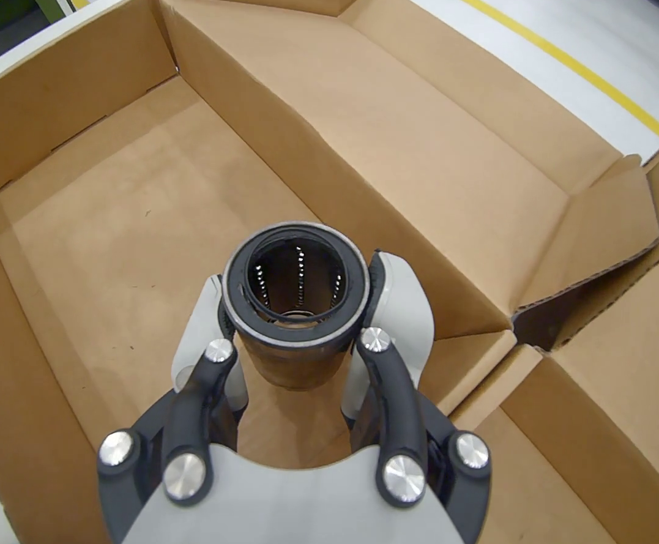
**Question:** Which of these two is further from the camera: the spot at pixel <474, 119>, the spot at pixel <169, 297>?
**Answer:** The spot at pixel <474, 119>.

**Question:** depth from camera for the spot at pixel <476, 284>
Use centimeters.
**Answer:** 13.1 cm.

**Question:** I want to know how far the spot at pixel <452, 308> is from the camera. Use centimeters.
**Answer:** 15.3 cm.

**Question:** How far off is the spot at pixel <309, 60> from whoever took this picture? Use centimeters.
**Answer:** 20.5 cm.

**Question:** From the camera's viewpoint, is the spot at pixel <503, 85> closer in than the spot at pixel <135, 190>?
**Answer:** No.

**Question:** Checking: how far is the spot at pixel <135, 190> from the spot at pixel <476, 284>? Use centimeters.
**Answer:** 23.8 cm.

